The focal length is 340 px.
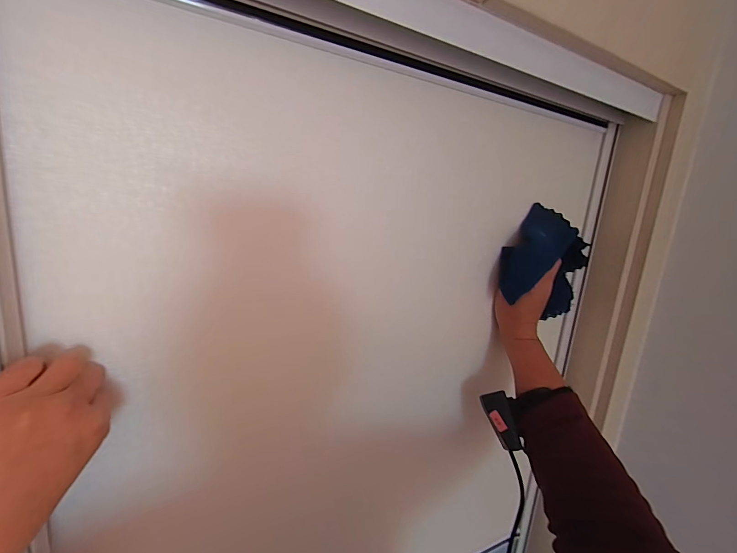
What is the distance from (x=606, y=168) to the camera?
19.99 inches

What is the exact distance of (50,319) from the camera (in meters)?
0.258

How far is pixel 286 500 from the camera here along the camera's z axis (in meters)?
0.482

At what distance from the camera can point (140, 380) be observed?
11.65 inches

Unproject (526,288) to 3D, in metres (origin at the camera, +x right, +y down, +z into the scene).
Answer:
(0.202, 0.015, 0.433)

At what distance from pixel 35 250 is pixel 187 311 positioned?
0.112 metres

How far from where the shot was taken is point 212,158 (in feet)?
0.927

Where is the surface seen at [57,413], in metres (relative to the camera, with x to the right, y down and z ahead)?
(-0.200, 0.088, 0.218)

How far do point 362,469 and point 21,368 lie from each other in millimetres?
419

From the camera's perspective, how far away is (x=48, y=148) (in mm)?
234

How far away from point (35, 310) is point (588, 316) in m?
0.673

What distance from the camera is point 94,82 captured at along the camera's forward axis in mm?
238

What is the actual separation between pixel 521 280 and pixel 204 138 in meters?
0.384

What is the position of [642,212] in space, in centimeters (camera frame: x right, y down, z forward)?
(39.2, -9.1, 48.5)

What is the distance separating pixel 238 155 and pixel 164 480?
351 mm

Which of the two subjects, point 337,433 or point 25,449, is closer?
point 25,449

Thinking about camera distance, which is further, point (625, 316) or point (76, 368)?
point (625, 316)

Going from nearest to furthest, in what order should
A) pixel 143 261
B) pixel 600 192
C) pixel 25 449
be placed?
pixel 25 449
pixel 143 261
pixel 600 192

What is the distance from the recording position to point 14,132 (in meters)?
0.225

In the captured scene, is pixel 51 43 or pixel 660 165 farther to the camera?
pixel 660 165

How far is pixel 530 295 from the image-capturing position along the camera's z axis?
0.441m

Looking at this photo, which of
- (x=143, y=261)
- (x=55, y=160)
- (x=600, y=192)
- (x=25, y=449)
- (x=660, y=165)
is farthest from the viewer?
(x=600, y=192)

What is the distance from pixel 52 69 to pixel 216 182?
0.118 meters
